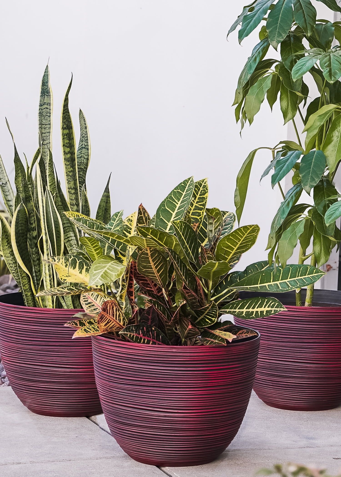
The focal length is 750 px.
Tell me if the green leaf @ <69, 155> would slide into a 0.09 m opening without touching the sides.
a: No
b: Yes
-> b: Yes
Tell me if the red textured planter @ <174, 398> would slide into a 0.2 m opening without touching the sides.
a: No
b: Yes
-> a: No
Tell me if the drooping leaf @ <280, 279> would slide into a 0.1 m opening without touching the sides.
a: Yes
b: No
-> a: Yes
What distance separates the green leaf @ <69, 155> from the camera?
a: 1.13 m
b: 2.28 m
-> b: 2.28 m
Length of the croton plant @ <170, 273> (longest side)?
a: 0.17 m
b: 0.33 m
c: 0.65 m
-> c: 0.65 m
